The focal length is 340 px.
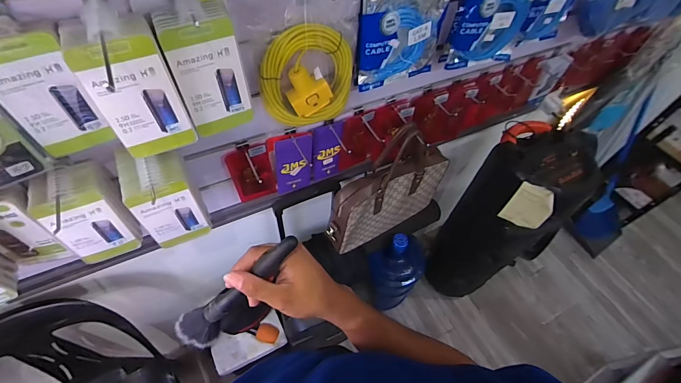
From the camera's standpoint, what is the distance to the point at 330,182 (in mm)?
896

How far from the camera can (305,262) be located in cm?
39.0

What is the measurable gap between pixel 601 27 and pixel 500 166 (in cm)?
38.8

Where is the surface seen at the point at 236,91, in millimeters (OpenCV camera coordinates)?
(-151, -145, 490)

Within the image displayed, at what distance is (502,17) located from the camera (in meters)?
0.640

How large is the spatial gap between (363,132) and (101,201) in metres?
0.519

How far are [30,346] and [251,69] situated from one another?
821 mm

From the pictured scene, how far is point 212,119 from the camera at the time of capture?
1.647 feet

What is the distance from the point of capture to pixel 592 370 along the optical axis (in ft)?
4.468

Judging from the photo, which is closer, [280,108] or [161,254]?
[280,108]

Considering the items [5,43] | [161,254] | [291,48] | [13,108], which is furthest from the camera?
[161,254]

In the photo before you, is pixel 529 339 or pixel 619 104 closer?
pixel 619 104

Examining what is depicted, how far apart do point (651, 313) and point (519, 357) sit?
788mm

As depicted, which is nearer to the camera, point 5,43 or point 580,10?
point 5,43

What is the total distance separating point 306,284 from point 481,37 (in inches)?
23.23

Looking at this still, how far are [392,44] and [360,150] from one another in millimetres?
279

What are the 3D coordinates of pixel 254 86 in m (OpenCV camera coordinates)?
(-0.149, -0.182, 0.581)

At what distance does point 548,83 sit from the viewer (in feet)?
3.187

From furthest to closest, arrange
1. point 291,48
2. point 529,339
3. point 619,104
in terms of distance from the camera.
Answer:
point 529,339, point 619,104, point 291,48

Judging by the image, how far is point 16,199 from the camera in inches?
19.12

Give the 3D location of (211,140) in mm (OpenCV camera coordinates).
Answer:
(-239, -94, 622)

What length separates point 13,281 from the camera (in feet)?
1.781

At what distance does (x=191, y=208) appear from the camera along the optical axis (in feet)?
1.859
